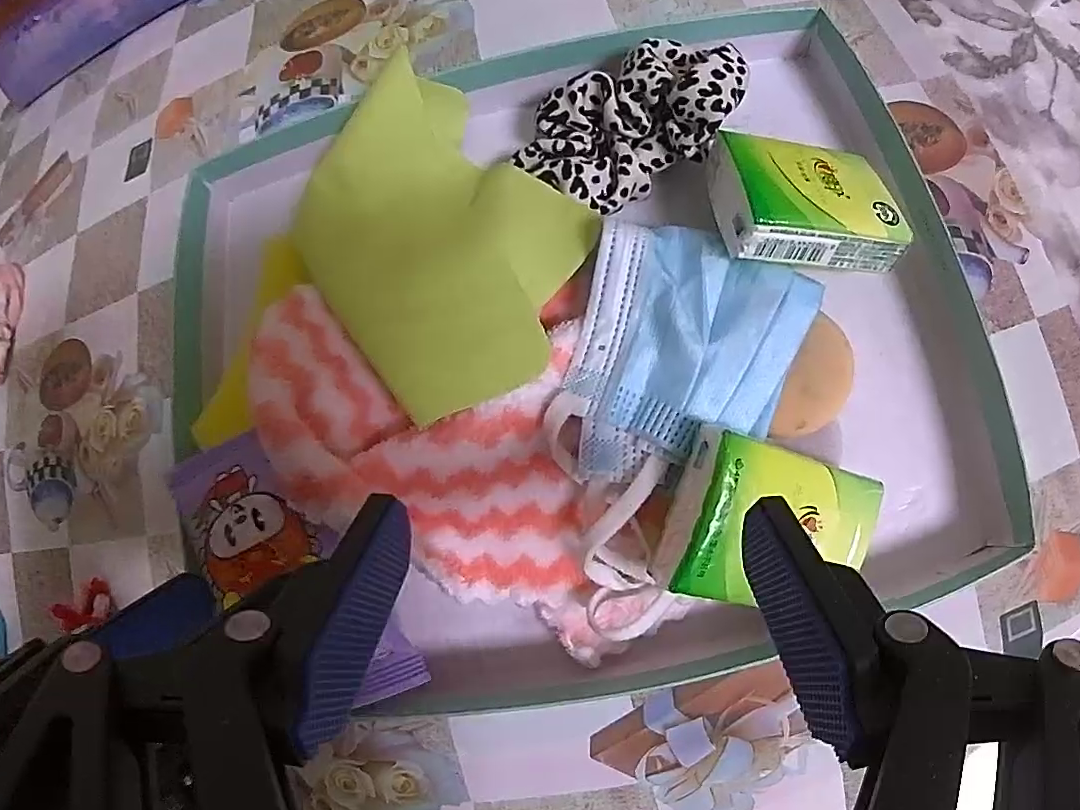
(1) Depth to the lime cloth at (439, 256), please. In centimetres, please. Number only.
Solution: 18.8
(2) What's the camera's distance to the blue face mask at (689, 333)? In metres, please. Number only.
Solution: 0.180
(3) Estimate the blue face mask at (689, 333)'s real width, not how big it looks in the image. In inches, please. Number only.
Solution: 2.5
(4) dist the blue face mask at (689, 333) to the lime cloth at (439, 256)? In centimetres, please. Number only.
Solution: 8.1
